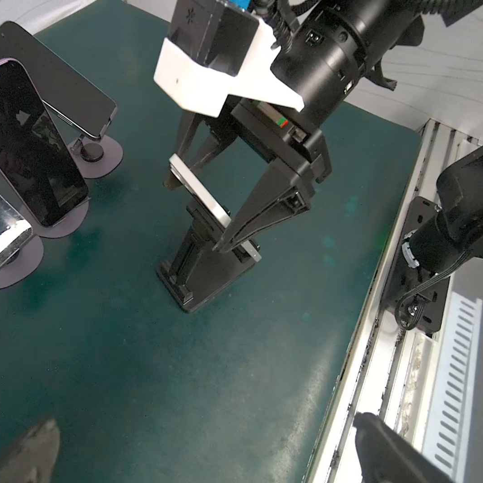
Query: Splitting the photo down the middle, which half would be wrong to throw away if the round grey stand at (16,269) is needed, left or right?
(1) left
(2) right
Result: (1)
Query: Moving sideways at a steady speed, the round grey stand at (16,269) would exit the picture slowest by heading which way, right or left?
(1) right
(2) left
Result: (1)
